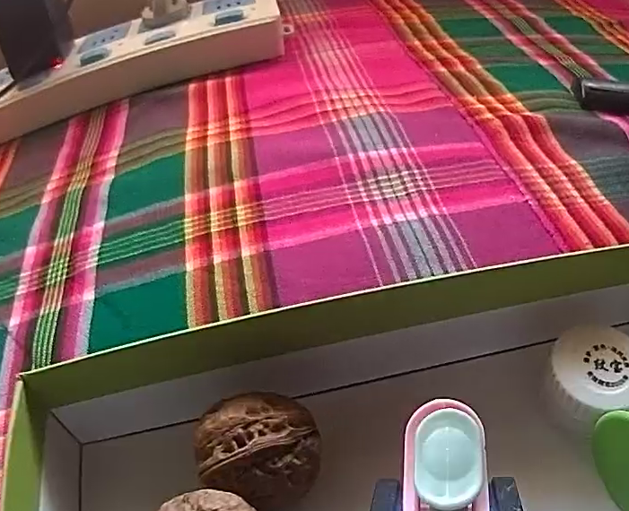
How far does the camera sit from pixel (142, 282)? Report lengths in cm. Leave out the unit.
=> 18.8
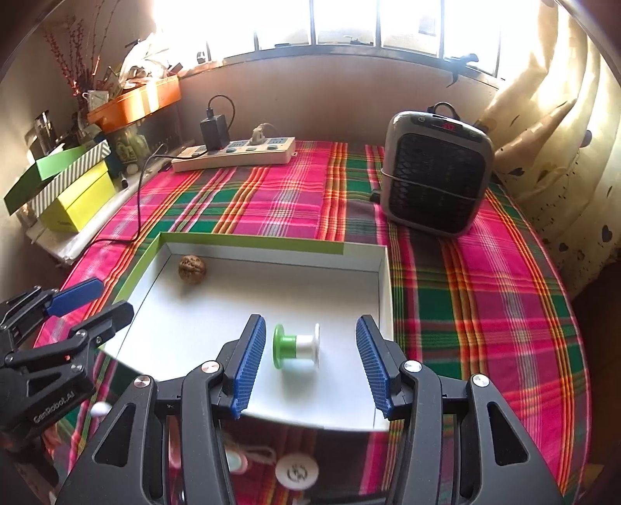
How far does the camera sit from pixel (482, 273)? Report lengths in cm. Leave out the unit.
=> 21.4
